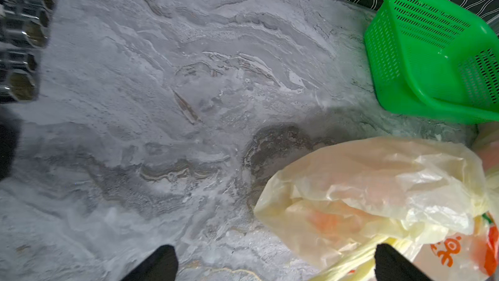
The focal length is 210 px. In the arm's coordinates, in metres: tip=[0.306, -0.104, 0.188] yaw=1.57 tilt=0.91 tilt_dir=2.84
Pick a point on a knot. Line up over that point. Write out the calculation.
Knot: pixel (481, 202)
Spot straight below the gripper: (224, 241)
Error right in the picture ≈ 0.176 m
Error up in the picture ≈ 0.030 m
Picture right, in the arm's axes = (cos(yaw), sin(yaw)) = (cos(1.57), sin(1.57)) = (0.001, 1.000)
Picture up, in the arm's axes = (-sin(yaw), cos(yaw)) = (-1.000, 0.001)
Move = error right * picture right + error up * picture up = 0.176 * (0.001, 1.000) + 0.030 * (-1.000, 0.001) = (-0.030, 0.176) m
Target = tip + move = (0.306, -0.104) + (-0.030, 0.176) = (0.276, 0.072) m
Distance to move = sqrt((-0.030)^2 + 0.176^2) = 0.179 m
Lined up before the move (within 0.02 m)? 0.179 >= 0.02, so no
